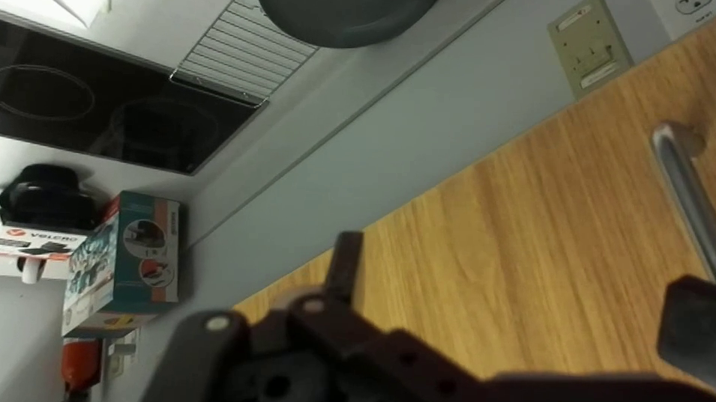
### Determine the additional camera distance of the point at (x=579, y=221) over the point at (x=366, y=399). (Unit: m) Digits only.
0.102

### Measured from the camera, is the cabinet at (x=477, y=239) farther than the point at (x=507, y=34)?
Nope

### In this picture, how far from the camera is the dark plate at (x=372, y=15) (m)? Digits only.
0.812

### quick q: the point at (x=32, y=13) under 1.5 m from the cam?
Yep

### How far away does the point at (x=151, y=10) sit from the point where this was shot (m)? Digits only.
0.795

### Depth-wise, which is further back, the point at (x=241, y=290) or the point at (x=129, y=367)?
point at (x=129, y=367)

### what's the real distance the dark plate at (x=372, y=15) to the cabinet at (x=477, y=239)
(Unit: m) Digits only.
0.650

